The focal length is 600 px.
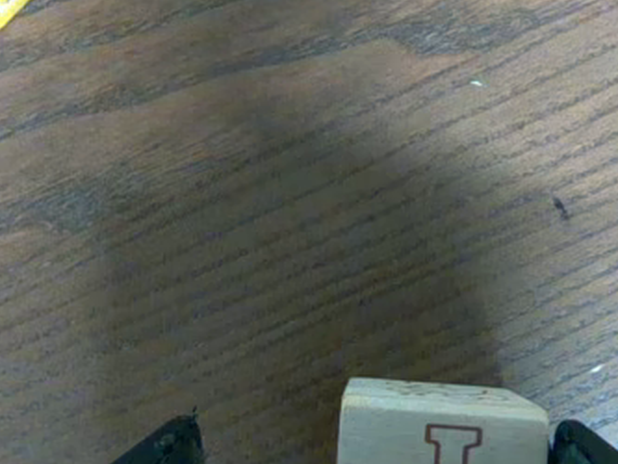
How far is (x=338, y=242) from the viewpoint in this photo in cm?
11.9

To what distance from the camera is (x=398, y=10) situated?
4.86 inches

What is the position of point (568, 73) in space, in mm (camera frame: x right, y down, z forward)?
(53, -32, 118)

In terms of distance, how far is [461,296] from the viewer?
0.114m

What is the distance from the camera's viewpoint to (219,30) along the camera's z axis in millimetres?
127

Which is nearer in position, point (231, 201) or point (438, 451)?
point (438, 451)

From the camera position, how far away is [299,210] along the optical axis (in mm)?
120

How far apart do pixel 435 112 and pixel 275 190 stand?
1.40 inches

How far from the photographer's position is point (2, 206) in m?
0.127

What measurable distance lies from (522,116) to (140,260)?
8.1cm

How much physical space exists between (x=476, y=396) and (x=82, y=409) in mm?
75

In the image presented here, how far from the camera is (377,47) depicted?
0.123 metres

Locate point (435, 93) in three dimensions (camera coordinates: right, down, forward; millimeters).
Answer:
(26, -28, 120)

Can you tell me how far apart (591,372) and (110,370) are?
9.2cm

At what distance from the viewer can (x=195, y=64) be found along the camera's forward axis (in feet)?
0.416

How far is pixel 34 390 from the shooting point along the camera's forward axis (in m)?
0.122

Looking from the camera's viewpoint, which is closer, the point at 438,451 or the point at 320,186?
the point at 438,451

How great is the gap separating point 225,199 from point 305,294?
0.025 metres

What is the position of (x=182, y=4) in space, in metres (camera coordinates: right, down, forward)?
(-0.026, -0.047, 0.129)

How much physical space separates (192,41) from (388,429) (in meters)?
0.087

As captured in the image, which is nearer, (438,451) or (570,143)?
(438,451)
